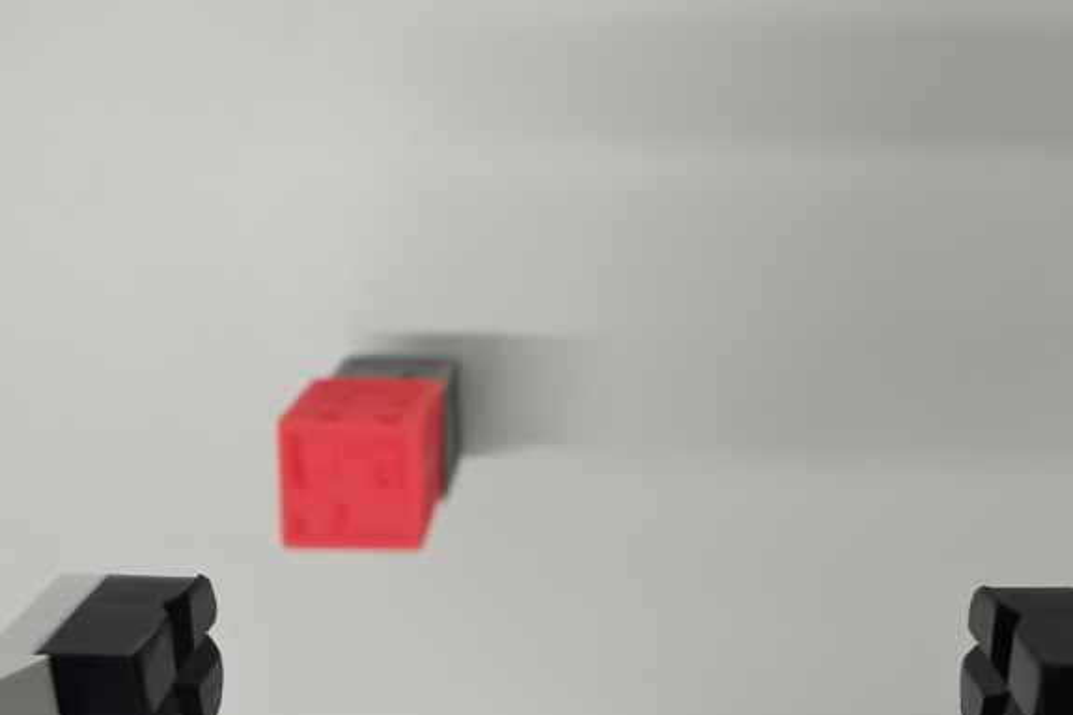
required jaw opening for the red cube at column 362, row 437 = 6.7 cm.
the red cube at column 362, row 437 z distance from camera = 36.5 cm.
